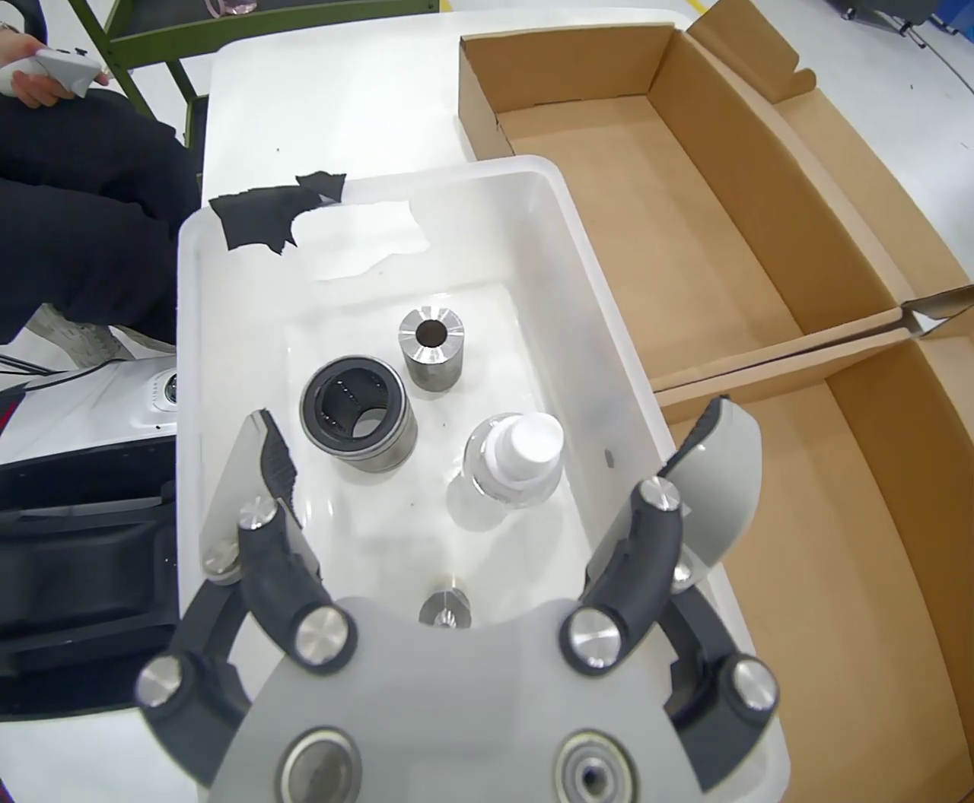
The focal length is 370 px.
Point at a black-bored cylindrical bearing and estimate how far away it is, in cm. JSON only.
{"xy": [358, 414], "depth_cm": 22.7}
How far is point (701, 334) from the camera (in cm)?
27.1
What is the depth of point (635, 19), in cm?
41.9
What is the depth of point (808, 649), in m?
0.201
